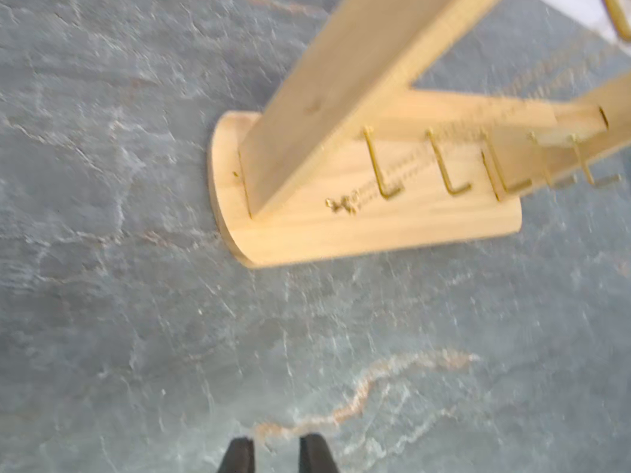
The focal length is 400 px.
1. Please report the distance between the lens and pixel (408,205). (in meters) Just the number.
0.283
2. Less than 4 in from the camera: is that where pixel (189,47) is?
No.
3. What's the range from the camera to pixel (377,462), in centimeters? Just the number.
23.2
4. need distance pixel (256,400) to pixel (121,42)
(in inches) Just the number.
8.1
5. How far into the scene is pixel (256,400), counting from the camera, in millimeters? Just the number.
207
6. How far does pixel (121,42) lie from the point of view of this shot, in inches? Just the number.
8.8
